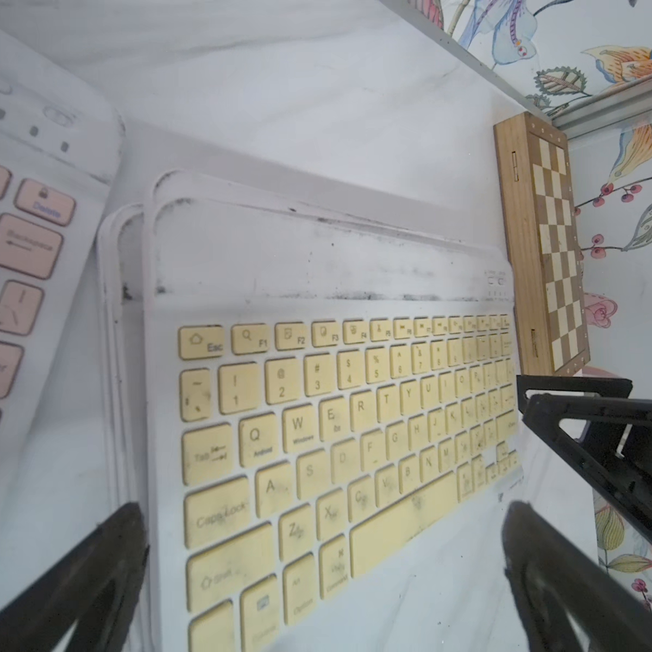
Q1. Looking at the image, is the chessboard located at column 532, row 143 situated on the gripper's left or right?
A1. For the chessboard located at column 532, row 143, it's right.

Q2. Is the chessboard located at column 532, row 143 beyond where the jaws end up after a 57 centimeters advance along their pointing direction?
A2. No

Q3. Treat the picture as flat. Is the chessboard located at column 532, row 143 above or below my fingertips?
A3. The chessboard located at column 532, row 143 appears above the fingertips in the picture.

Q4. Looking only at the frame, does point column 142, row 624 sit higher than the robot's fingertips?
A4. No.

